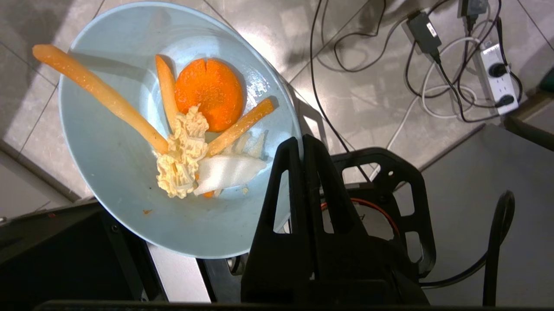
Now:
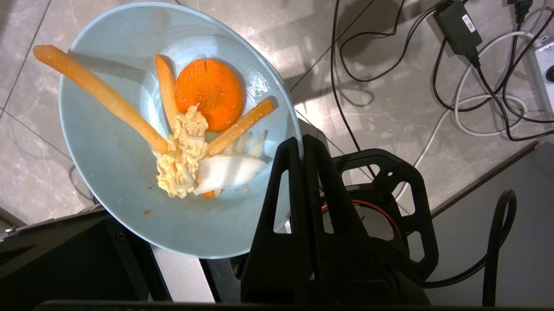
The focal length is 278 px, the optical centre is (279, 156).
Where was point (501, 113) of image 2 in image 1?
[457, 100]
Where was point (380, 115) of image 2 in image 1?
[364, 99]
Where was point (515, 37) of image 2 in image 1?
[467, 41]
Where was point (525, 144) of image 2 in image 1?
[476, 125]
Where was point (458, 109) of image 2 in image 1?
[425, 96]
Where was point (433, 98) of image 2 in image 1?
[405, 87]
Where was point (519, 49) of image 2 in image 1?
[470, 50]
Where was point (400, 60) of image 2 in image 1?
[380, 56]
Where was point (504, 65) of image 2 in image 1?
[459, 63]
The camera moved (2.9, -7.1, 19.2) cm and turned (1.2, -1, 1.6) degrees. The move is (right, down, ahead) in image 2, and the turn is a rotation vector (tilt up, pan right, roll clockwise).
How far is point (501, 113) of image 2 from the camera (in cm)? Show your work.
In image 1: (457, 100)
Lens distortion: small
Without the rotation = (457, 100) rotated by (-1.2, 1, -1.6) degrees = (462, 100)
Parallax in x = 462 − 501 = -39 px
Pixels from centre = 462 − 279 = 183 px
Depth = (focal length × move right − pixels from centre × move ahead) ÷ parallax = (278 × 2.9 − 183 × 19.2) ÷ (-39) = (806.2 − 3513.6) ÷ (-39) = -2707.4 ÷ (-39) = 69.4 cm
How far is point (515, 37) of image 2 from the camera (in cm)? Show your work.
In image 1: (467, 41)
Lens distortion: small
Without the rotation = (467, 41) rotated by (-1.2, 1, -1.6) degrees = (469, 41)
Parallax in x = 469 − 515 = -46 px
Pixels from centre = 469 − 279 = 190 px
Depth = (focal length × move right − pixels from centre × move ahead) ÷ parallax = (278 × 2.9 − 190 × 19.2) ÷ (-46) = (806.2 − 3648) ÷ (-46) = -2841.8 ÷ (-46) = 61.8 cm
